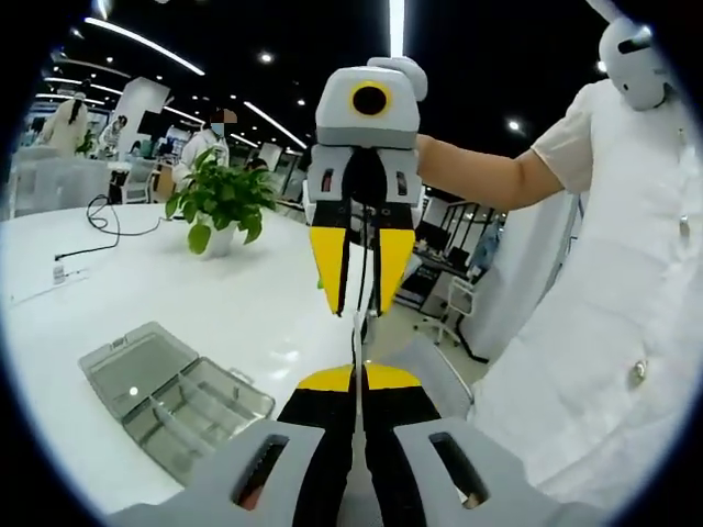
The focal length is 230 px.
Operator: Need depth of the table located at <274, 298> from the camera.
Robot: Approximately 0.56 m
Operator: Need depth of the surface at <257, 108> from the camera.
Robot: Approximately 3.97 m
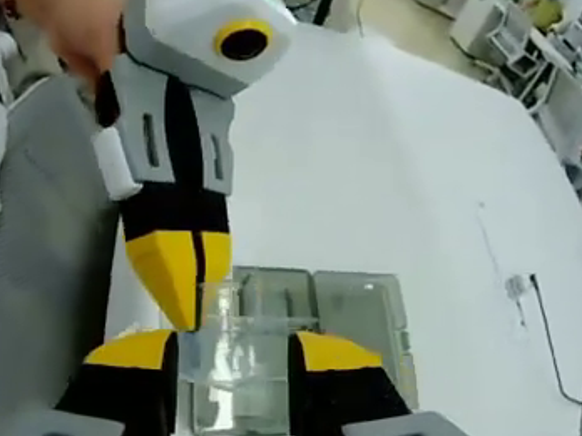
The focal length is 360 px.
Operator: Need depth of the box located at <342, 309> from the camera.
Robot: Approximately 0.37 m
Operator: Need depth of the surface at <67, 321> from the camera.
Robot: Approximately 0.27 m
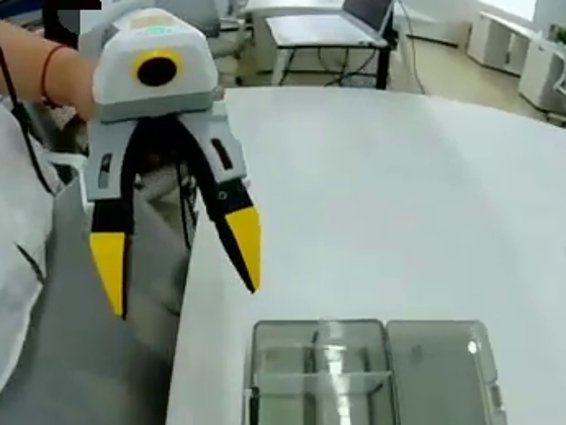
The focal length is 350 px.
Operator: Need depth of the open plastic box located at <377, 404> from the camera.
Robot: Approximately 0.27 m
Operator: Need depth of the surface at <483, 234> from the camera.
Robot: Approximately 0.44 m
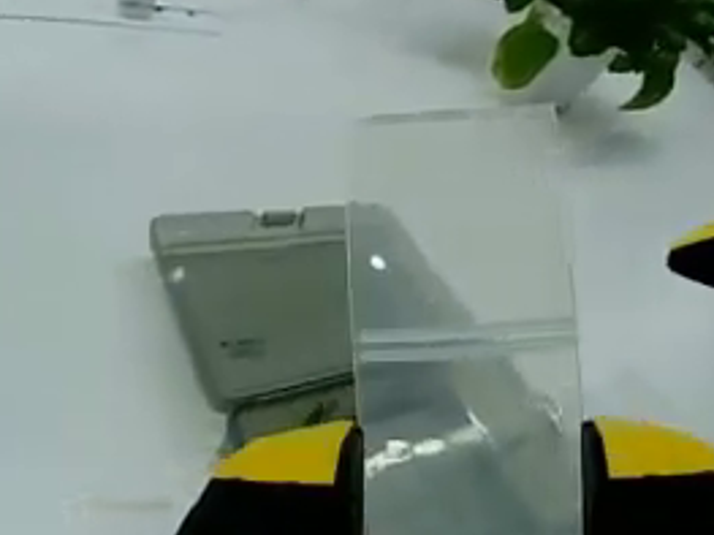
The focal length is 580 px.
Operator: Need depth of the surface at <286, 468> from the camera.
Robot: Approximately 0.10 m
Operator: Need depth of the open plastic box located at <237, 300> from the camera.
Robot: Approximately 0.30 m
